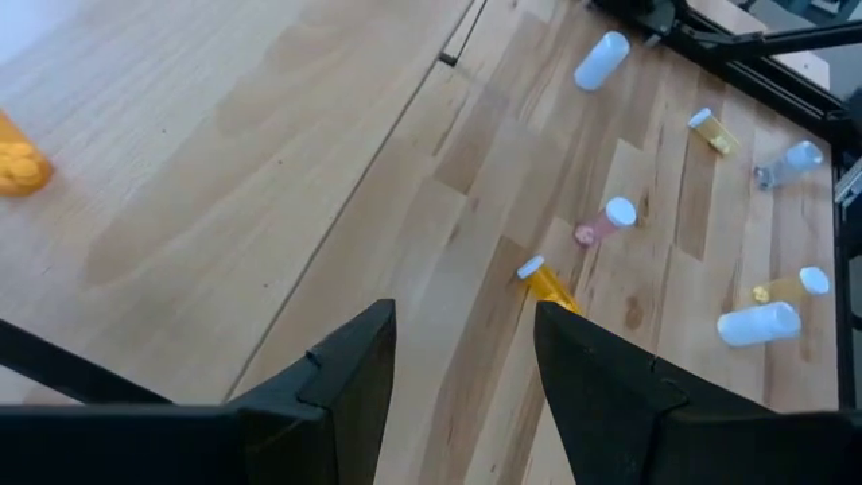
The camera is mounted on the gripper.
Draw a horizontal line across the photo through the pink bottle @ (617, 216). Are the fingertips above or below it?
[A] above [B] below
[B] below

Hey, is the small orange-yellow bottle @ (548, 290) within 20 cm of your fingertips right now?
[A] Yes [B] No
[B] No

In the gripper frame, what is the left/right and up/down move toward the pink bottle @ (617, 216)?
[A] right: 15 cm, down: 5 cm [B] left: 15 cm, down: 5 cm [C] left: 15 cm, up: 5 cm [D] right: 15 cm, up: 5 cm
[A] right: 15 cm, down: 5 cm

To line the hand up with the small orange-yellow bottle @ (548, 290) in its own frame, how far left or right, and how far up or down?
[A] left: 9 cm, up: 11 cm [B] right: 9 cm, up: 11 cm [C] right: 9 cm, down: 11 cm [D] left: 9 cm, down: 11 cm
[C] right: 9 cm, down: 11 cm

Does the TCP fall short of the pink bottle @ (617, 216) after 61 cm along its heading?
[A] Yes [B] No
[B] No

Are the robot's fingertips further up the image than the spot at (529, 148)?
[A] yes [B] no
[B] no

